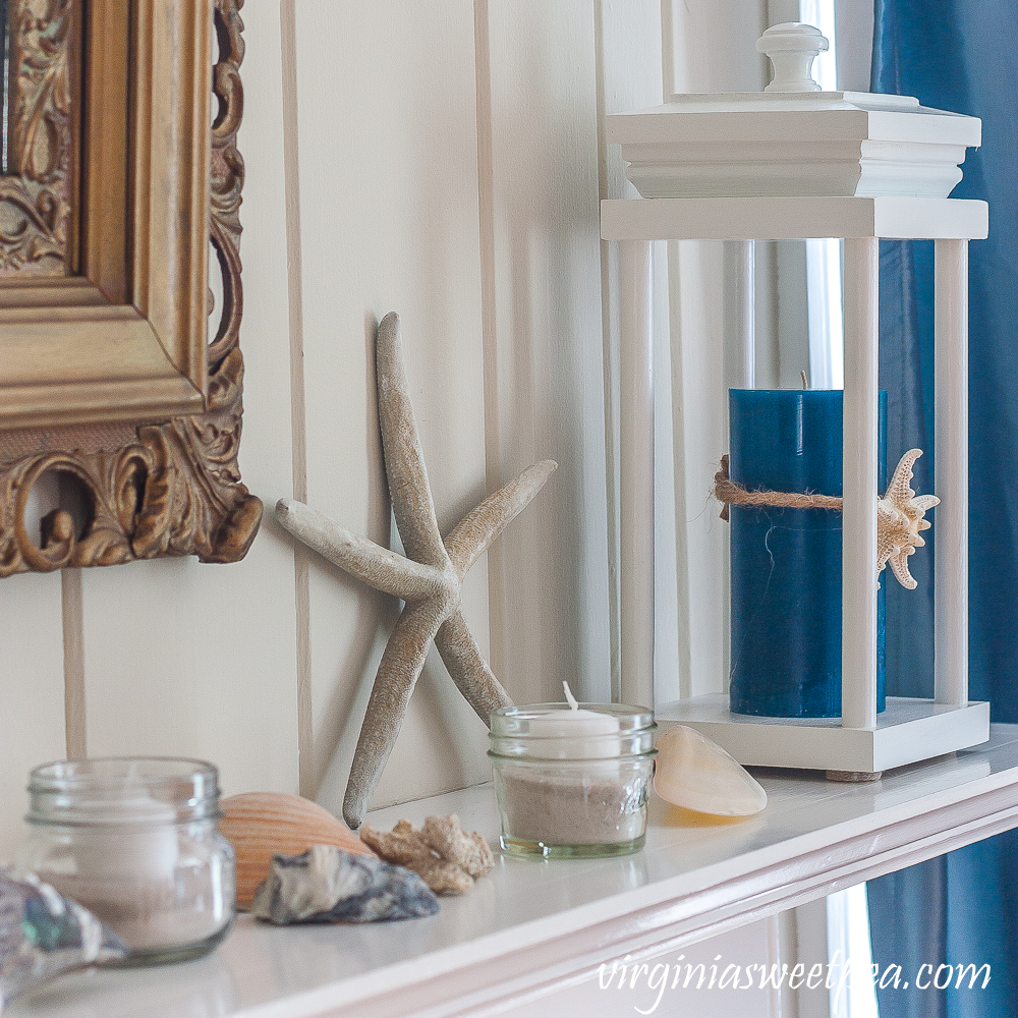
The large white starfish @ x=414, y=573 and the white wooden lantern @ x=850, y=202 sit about 252 millimeters from each other.
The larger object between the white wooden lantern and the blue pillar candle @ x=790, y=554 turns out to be the white wooden lantern.
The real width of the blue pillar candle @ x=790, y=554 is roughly 67 millimeters.
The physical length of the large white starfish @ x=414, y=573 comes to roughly 219 millimeters.
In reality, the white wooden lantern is 155 millimeters wide.
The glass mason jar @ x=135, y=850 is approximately 63 millimeters in width.
